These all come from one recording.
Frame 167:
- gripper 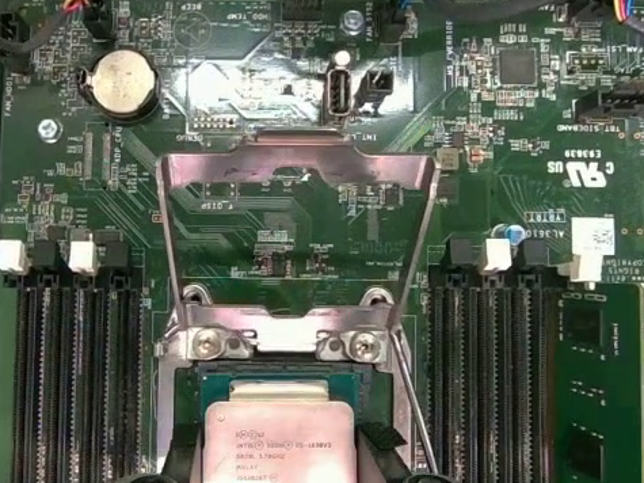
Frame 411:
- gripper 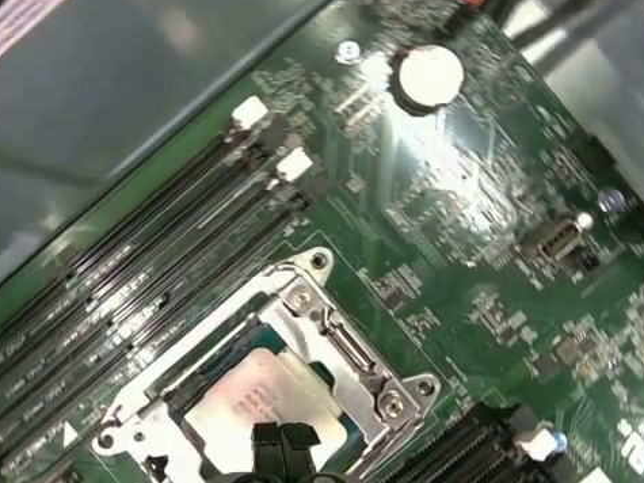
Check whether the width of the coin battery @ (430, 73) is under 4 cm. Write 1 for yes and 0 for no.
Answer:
1
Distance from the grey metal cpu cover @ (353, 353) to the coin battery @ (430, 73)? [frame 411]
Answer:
Approximately 9.3 cm
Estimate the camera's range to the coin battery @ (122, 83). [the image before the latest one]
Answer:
Approximately 16.3 cm
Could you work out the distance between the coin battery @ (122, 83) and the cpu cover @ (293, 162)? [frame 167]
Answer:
Approximately 5.7 cm
